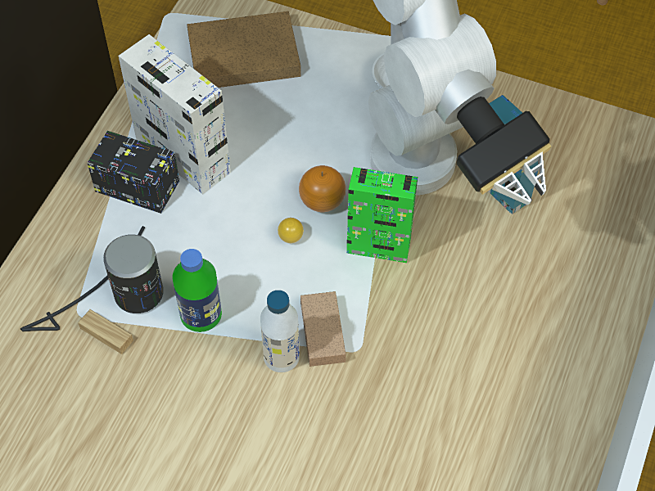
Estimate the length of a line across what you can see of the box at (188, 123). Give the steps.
Actual size ≈ 21.8 cm
Opposite edges: (120, 65), (229, 157)
Apparent size = √((229 − 120)² + (157 − 65)²) = 143 px
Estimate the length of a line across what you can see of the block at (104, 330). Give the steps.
Actual size ≈ 8.2 cm
Opposite edges: (83, 317), (129, 346)
Apparent size = √((129 − 83)² + (346 − 317)²) = 54 px
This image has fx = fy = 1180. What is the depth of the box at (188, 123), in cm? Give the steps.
Depth = focal length × actual size / apparent size = 1180 × 21.8 / 143 = 179.9 cm
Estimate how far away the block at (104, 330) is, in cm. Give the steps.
Depth = focal length × actual size / apparent size = 1180 × 8.2 / 54 = 179.2 cm
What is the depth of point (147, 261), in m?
1.670
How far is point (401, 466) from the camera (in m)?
1.620
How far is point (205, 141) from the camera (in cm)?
177.8
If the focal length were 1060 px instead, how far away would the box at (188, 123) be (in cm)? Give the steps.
Depth = focal length × actual size / apparent size = 1060 × 21.8 / 143 = 161.6 cm
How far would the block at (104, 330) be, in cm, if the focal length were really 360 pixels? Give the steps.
Depth = focal length × actual size / apparent size = 360 × 8.2 / 54 = 54.7 cm
